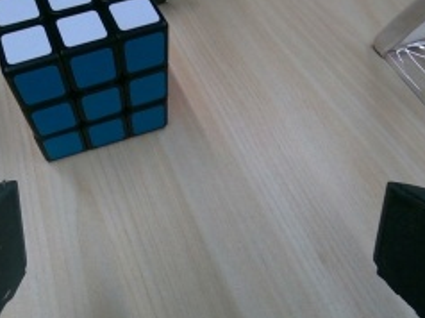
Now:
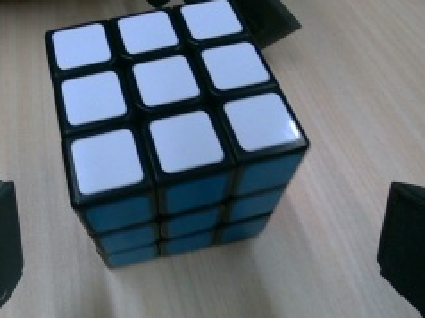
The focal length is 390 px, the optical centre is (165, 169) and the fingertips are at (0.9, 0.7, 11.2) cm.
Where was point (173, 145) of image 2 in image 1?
[72, 30]
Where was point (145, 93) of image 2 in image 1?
[52, 2]
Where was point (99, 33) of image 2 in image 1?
out of view
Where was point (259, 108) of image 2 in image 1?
[133, 5]
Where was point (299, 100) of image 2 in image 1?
[195, 33]
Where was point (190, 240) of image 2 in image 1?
[106, 127]
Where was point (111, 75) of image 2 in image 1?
out of view
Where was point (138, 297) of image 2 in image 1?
[74, 187]
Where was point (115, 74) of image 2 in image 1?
out of view
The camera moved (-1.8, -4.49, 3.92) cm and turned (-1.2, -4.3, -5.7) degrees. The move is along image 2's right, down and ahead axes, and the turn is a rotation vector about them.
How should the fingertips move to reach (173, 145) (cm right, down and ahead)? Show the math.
Match in image 1: (72, 30)
Lens distortion: small
With the camera's turn undone = (72, 30) rotated by (1.2, 4.3, 5.7) degrees = (116, 16)
Disparity in y = 16 − 145 = -129 px
Pixels from centre = 16 − 169 = -153 px
Depth = (focal length × move down − pixels from centre × move ahead) ÷ disparity = (390 × (-4.49) − (-153) × 3.92) ÷ (-129) = (-1751.1 − (-599.76)) ÷ (-129) = -1151.34 ÷ (-129) = 8.9 cm
Right of the camera = (x − centre x) × depth ÷ focal length = (173 − 165) × 8.9 ÷ 390 = 0.2 cm
Down from the camera = (y − centre y) × depth ÷ focal length = (145 − 169) × 8.9 ÷ 390 = -0.5 cm
Offset = (right, down, depth) − fingertips = (0.2, -0.5, 8.9) − (0.9, 0.7, 11.2) = (-0.7, -1.2, -2.3) cm
Between the fingers? no
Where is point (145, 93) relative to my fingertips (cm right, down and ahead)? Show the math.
Match in image 1: (52, 2)
Lens distortion: small
With the camera's turn undone = (52, 2) rotated by (1.2, 4.3, 5.7) degrees = (99, -14)
Disparity in y = -14 − 93 = -107 px
Pixels from centre = -14 − 169 = -183 px
Depth = (focal length × move down − pixels from centre × move ahead) ÷ disparity = (390 × (-4.49) − (-183) × 3.92) ÷ (-107) = (-1751.1 − (-717.36)) ÷ (-107) = -1033.74 ÷ (-107) = 9.7 cm
Right of the camera = (x − centre x) × depth ÷ focal length = (145 − 165) × 9.7 ÷ 390 = -0.5 cm
Down from the camera = (y − centre y) × depth ÷ focal length = (93 − 169) × 9.7 ÷ 390 = -1.9 cm
Offset = (right, down, depth) − fingertips = (-0.5, -1.9, 9.7) − (0.9, 0.7, 11.2) = (-1.4, -2.6, -1.5) cm
Between the fingers? no
